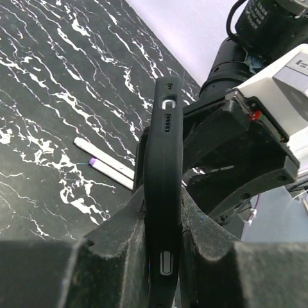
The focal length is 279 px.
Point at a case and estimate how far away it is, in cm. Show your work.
Pixel: (164, 147)
Endpoints: (144, 192), (180, 192)
Size in pixels = 180 − 144 = 36 px
True size ≈ 1.2 cm
Distance = focal length × true size / size in pixels = 279 × 1.2 / 36 = 9.3 cm
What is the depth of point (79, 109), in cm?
46.4
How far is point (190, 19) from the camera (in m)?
0.74
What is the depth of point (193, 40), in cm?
76.8
